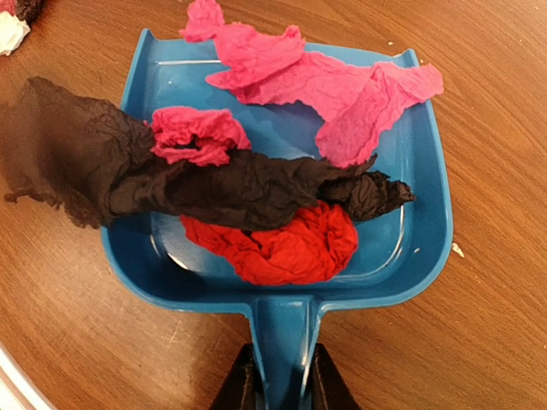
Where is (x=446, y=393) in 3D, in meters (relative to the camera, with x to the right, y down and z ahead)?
(0.082, 0.092, 0.103)

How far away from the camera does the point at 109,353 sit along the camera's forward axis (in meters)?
0.101

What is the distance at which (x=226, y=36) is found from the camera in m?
0.089

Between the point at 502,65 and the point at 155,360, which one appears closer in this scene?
the point at 155,360

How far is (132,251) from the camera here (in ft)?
0.279

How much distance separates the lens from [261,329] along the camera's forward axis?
0.254 ft

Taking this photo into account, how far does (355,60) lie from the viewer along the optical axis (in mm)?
117

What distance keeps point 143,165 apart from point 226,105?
4.6 cm

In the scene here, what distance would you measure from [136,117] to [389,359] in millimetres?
143

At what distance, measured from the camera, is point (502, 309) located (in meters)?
0.114

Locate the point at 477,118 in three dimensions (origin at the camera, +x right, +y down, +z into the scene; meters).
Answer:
(0.120, -0.051, 0.140)

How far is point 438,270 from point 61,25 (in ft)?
0.882

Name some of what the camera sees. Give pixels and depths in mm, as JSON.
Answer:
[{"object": "dustpan", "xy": [432, 222], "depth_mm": 93}]

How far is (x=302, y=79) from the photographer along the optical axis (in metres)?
0.101

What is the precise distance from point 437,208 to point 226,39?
95 mm

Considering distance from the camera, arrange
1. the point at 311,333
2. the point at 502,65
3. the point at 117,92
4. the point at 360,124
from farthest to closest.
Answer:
1. the point at 502,65
2. the point at 117,92
3. the point at 360,124
4. the point at 311,333

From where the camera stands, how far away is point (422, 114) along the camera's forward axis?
10.2cm
